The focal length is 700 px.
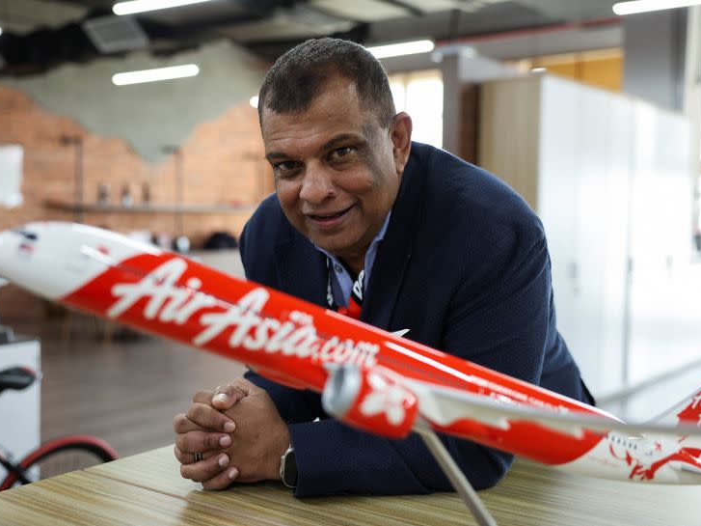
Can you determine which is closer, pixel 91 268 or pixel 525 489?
pixel 91 268

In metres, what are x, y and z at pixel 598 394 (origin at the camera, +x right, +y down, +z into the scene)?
(1.65, 0.88, 4.69)

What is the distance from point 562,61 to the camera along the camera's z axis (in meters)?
10.3

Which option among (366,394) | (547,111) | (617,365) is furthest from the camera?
(617,365)

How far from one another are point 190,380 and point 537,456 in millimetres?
4967

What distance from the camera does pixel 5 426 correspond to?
2.89 metres

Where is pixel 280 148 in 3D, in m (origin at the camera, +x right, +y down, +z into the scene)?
(-0.09, -0.15, 0.91)

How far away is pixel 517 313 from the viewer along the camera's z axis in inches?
39.7

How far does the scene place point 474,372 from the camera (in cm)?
69

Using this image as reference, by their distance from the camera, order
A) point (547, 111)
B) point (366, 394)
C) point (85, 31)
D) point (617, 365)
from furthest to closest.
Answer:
point (85, 31) > point (617, 365) > point (547, 111) > point (366, 394)

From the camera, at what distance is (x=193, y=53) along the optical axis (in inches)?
413

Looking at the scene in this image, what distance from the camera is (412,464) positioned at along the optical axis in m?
0.95

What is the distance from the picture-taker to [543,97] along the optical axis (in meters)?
4.04

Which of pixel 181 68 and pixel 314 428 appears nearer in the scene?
pixel 314 428

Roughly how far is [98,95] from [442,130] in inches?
259

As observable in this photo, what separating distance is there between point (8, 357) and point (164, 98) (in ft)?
25.7

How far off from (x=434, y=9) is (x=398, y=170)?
878 centimetres

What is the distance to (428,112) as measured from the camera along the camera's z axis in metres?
11.0

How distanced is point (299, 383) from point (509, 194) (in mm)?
597

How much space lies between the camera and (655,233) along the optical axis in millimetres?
5468

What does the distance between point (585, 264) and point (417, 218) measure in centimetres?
367

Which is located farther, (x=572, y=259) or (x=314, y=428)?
(x=572, y=259)

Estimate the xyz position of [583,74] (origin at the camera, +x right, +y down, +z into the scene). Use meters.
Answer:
(3.38, -2.72, 10.15)
